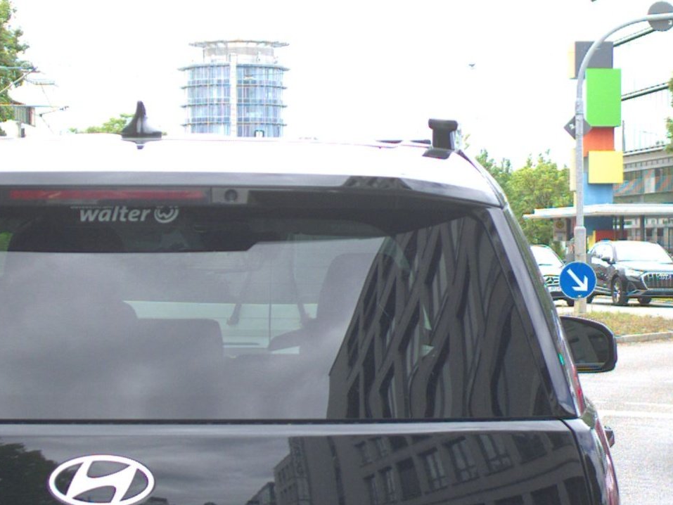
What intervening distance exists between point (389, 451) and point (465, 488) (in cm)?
13

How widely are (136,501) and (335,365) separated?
2.59ft

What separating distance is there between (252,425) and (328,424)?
135 mm

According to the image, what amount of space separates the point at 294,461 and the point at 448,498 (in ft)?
0.82

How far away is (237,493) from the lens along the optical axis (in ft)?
12.3

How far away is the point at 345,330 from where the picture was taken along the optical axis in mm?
3883

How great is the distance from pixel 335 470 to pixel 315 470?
0.03 meters

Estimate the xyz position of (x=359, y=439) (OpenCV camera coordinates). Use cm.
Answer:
(4, 29, 379)

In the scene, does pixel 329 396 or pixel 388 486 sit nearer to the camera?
pixel 388 486

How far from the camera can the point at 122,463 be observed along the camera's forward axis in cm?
372

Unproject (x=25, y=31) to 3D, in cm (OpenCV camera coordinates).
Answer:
(-1015, -717, 7883)

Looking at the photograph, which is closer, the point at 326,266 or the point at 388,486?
the point at 388,486

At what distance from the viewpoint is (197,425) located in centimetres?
390

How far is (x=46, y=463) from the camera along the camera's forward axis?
147 inches

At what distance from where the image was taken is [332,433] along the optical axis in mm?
3805

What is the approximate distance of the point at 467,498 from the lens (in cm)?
374

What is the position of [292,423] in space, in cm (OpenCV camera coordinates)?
(-7, 27, 387)

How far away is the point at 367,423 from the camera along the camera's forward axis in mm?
3881

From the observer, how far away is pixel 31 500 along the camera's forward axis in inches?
148

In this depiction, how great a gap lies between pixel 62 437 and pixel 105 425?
0.23 metres
